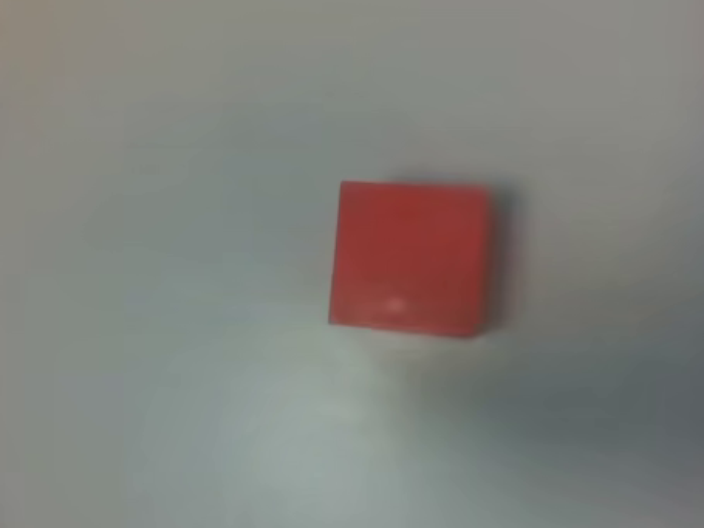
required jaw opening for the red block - 41 millimetres
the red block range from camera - 247 millimetres
